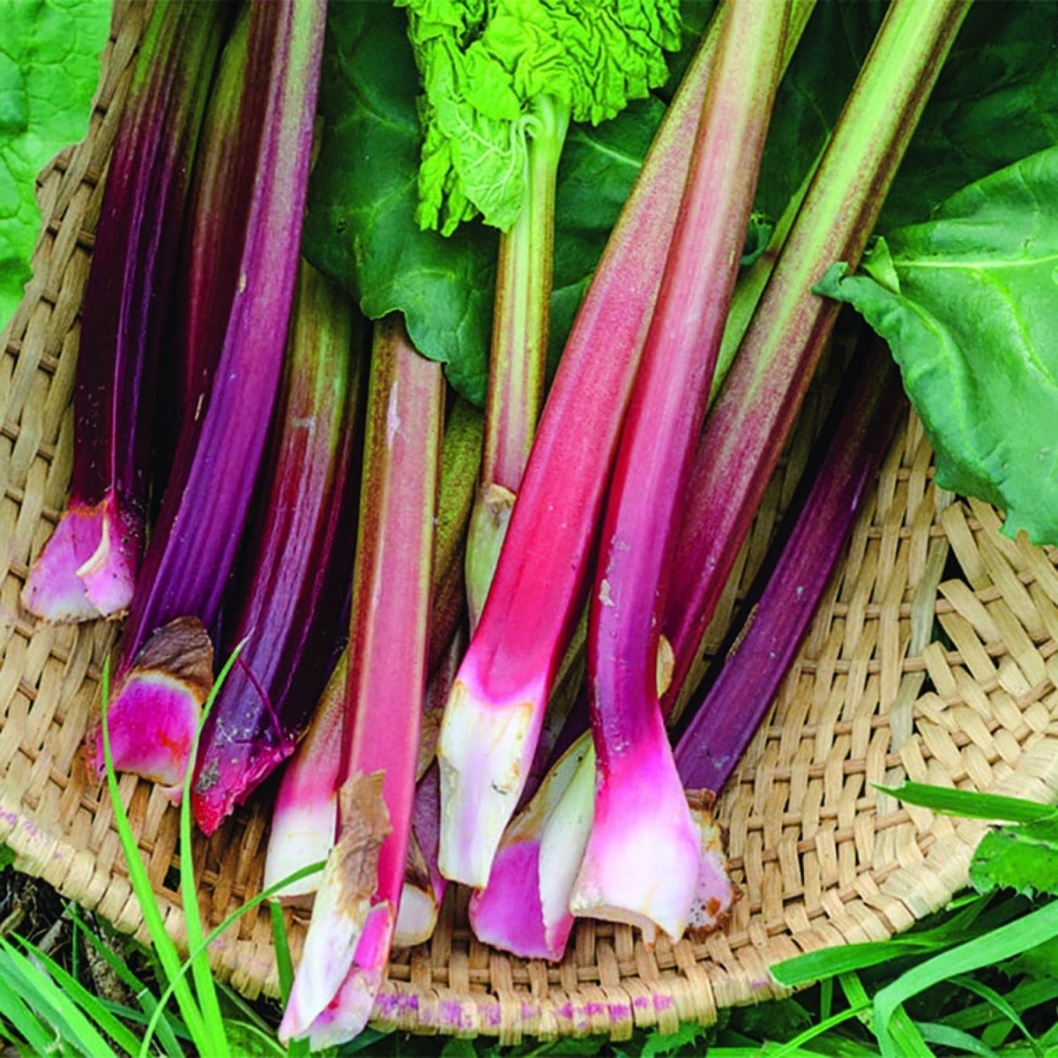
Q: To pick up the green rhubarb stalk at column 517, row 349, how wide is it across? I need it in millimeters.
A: 19 millimeters.
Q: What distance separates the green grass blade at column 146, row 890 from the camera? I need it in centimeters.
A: 70.9 centimeters.
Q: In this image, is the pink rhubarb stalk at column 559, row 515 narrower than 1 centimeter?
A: No.
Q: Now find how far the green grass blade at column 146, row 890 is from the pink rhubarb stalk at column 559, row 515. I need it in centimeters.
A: 18.8 centimeters.
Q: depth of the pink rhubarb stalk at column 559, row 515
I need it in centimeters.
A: 72.9 centimeters.
